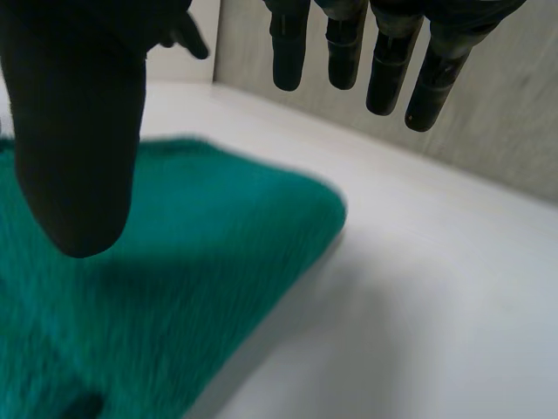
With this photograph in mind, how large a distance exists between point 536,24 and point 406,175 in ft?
0.852

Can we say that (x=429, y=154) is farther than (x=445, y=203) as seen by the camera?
Yes

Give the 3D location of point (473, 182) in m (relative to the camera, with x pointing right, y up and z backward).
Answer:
(0.301, 0.037, -0.518)

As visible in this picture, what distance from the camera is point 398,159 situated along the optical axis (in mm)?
555

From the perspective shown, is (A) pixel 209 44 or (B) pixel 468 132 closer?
(B) pixel 468 132

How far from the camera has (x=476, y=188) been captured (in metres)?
0.493

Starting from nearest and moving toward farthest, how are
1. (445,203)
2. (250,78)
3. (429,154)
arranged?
(445,203) → (429,154) → (250,78)

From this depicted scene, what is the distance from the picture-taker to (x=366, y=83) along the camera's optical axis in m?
0.633

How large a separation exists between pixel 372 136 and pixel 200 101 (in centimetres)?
34.6

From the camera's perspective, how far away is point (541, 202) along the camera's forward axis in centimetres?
48.8

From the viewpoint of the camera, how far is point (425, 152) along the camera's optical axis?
1.937 ft

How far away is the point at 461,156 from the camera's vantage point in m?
0.555

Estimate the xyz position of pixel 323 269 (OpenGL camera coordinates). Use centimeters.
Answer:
(3.5, -4.5, -24.8)

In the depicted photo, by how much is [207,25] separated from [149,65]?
17.8 cm

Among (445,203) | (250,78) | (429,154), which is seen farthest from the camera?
(250,78)

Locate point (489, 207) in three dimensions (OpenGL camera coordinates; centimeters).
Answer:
(27.0, -0.1, -43.0)

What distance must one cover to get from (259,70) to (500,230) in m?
0.620

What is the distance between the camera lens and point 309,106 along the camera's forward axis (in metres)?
0.730

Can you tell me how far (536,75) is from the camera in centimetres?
46.9

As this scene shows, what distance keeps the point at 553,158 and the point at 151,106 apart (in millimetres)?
627

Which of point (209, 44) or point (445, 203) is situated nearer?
point (445, 203)

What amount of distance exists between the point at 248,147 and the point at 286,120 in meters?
0.202

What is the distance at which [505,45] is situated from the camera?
0.485 metres
